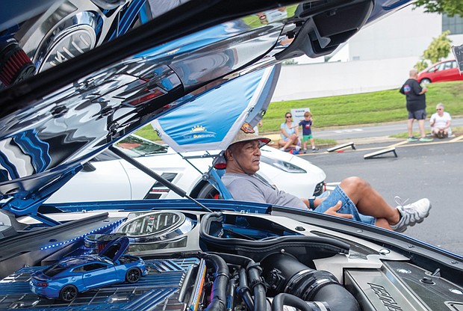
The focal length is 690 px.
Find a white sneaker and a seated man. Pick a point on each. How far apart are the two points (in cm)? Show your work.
White sneaker: pixel (411, 214), depth ≈ 426.6 cm
Seated man: pixel (337, 201), depth ≈ 400.5 cm
Gap in the image plane ≈ 50.9 cm
Depth gap = 426.6 − 400.5 = 26.1 cm
Total distance = √(gap in the image plane² + depth gap²) = √(50.9² + 26.1²) = 57.2 cm
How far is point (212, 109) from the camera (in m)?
4.408
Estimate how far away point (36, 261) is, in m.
2.697
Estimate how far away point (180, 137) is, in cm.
449.1
